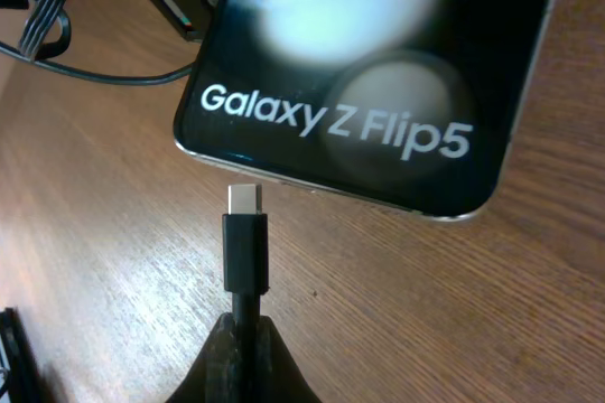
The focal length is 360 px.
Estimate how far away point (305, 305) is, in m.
0.193
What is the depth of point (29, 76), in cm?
54.0
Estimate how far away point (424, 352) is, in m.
0.155
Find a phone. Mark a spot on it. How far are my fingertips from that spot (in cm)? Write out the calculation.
Where the fingertips would meet: at (250, 333), depth ≈ 9.5 cm
Phone: at (352, 99), depth ≈ 7.6 cm
Ahead = object depth − fingertip depth = 7.6 − 9.5 = -1.9 cm
Right of the fingertips ≈ 2.2 cm
Down from the fingertips ≈ -5.6 cm
Distance = √(ahead² + right² + down²) = √((-1.9)² + 2.2² + (-5.6)²) = 6.3 cm
